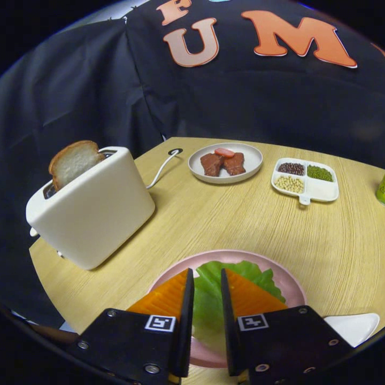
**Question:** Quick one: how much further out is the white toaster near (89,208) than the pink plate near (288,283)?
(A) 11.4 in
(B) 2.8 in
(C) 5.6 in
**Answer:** (B)

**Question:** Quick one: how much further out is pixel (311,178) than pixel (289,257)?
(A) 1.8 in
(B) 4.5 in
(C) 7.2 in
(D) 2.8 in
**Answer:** (B)

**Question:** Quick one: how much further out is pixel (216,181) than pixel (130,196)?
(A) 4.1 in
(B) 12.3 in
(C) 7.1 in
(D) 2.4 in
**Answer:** (A)

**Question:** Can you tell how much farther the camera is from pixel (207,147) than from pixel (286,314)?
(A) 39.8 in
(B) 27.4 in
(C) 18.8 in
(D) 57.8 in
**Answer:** (C)

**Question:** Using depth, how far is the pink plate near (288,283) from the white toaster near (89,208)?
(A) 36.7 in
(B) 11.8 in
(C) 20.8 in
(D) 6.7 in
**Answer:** (B)

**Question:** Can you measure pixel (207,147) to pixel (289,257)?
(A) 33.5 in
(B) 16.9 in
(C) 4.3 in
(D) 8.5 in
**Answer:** (B)

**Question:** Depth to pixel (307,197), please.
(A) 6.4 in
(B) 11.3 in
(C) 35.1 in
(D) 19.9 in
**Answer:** (B)

